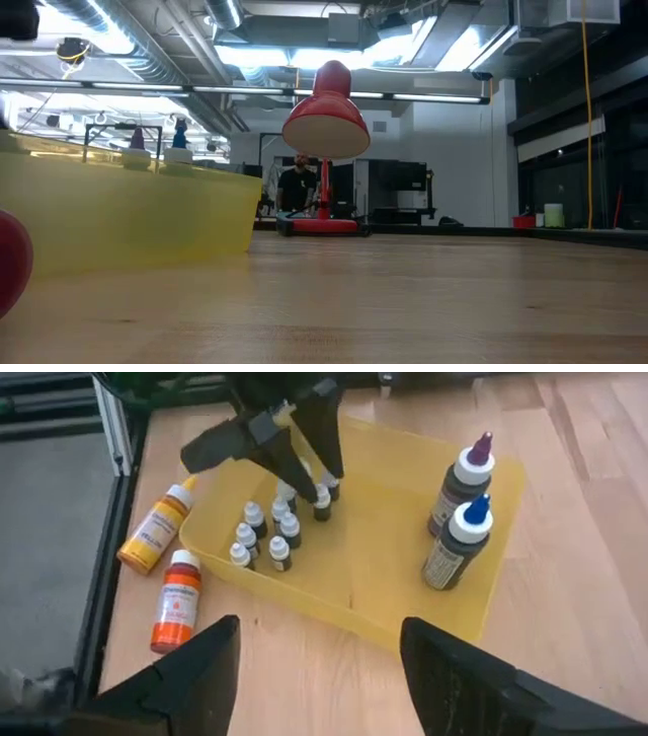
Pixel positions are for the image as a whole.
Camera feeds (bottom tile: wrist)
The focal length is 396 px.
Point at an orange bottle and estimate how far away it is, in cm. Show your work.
Position in the image: (177, 606)
Edges: (161, 599), (197, 607)
Size in pixels = √((197 − 161)² + (607 − 599)²) = 37 px
Actual size ≈ 3.2 cm
Distance from the camera = focal length × actual size ÷ size in pixels = 396 × 3.2 ÷ 37 = 34.2 cm
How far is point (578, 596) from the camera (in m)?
0.34
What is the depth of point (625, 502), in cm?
37.8
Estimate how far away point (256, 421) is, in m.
0.28
